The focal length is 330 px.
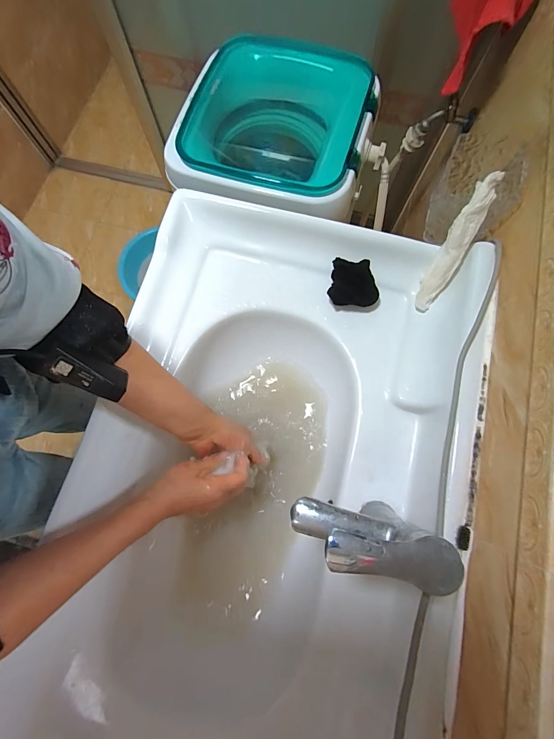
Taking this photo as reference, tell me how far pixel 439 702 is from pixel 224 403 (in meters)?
0.444

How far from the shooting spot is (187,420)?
0.405 m

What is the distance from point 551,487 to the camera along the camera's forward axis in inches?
10.45

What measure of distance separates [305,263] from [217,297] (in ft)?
0.493

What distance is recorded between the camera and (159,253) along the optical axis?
19.61 inches

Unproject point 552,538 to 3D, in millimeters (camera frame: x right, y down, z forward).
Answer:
(215, 132, 254)

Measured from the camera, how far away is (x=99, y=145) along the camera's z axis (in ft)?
5.071

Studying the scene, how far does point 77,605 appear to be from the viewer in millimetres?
420

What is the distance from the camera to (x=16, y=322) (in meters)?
0.272

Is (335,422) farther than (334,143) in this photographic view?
No

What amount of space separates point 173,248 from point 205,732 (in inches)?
24.85

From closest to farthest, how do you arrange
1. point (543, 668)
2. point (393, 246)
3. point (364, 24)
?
point (543, 668)
point (393, 246)
point (364, 24)

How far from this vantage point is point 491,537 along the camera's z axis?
1.073 feet

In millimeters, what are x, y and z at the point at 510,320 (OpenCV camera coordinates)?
(279, -58, 389)

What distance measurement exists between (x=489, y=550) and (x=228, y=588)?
12.87 inches

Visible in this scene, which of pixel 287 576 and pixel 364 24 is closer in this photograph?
pixel 287 576

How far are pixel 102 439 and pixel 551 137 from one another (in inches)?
26.49

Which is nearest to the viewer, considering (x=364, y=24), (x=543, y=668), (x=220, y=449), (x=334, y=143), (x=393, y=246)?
(x=543, y=668)

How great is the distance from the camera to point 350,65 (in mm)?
711

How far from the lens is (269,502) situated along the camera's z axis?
523 millimetres

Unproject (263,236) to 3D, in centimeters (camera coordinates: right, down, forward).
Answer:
(-2.1, -21.2, 51.6)

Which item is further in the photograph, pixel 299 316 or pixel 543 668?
pixel 299 316

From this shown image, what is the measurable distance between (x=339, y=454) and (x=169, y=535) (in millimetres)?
285
